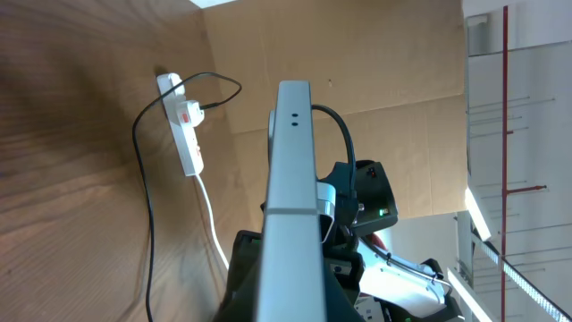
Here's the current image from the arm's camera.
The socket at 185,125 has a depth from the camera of 57 cm.
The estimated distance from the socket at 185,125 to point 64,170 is 27 cm.
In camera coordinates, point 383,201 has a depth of 27 cm.
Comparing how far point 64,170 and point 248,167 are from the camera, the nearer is point 64,170.
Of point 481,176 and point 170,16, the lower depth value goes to point 170,16.
